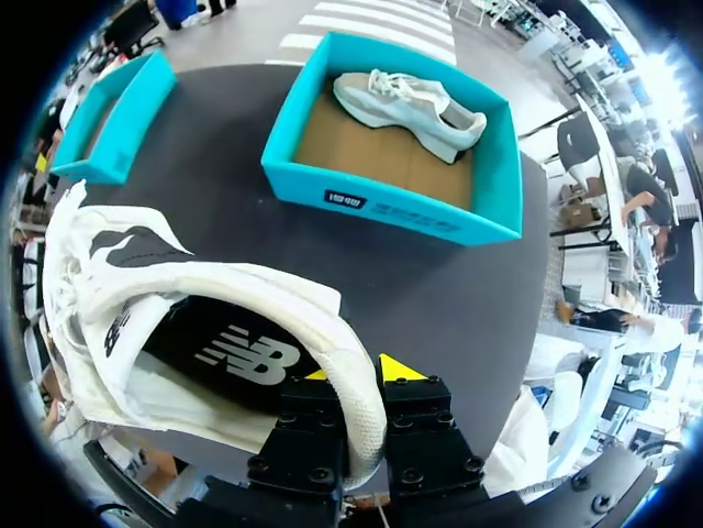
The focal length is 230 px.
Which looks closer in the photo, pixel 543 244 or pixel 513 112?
pixel 543 244

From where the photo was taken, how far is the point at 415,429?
2.58 inches

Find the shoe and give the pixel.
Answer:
[164, 318]

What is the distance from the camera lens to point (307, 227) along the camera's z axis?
36.3 centimetres

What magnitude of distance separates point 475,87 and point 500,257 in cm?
36.9

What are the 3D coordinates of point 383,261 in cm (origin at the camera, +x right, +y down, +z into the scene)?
(2.8, -1.6, 39.3)

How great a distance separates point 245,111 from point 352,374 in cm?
49.2

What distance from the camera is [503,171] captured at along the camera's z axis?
340mm

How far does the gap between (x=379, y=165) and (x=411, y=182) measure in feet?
0.216

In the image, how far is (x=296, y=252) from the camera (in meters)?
0.360

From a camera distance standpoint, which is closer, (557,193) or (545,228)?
(545,228)

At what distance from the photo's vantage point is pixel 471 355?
439 millimetres

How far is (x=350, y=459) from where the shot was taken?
6.4cm

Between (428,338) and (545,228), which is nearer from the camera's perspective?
(428,338)

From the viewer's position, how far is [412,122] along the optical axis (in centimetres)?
34.3

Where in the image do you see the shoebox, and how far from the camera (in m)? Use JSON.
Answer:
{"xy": [383, 204], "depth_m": 0.296}

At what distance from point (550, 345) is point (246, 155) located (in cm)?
228.3

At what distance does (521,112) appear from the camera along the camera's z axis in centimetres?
150.7

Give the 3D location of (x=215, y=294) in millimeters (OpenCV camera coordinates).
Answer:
(-55, 9, 71)
